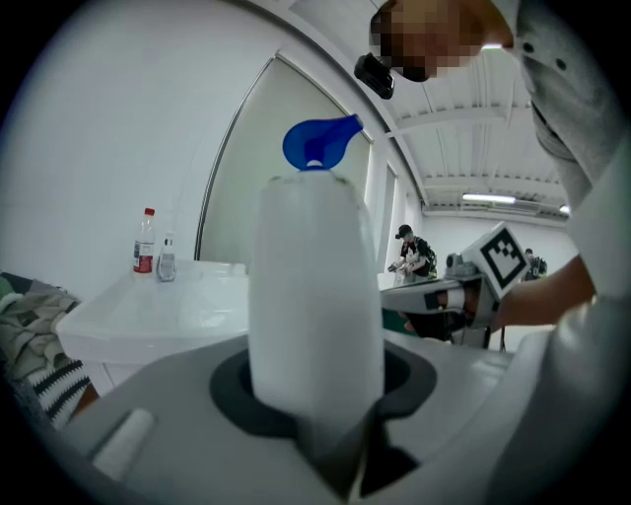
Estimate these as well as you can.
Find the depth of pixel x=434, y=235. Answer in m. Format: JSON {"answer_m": 3.43}
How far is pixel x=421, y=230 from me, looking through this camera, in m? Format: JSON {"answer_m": 3.64}
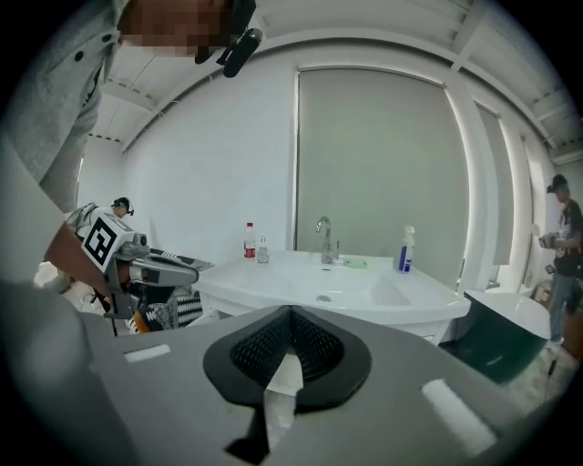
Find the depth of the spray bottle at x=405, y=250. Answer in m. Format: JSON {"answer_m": 0.57}
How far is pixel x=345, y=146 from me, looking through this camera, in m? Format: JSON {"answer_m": 0.88}
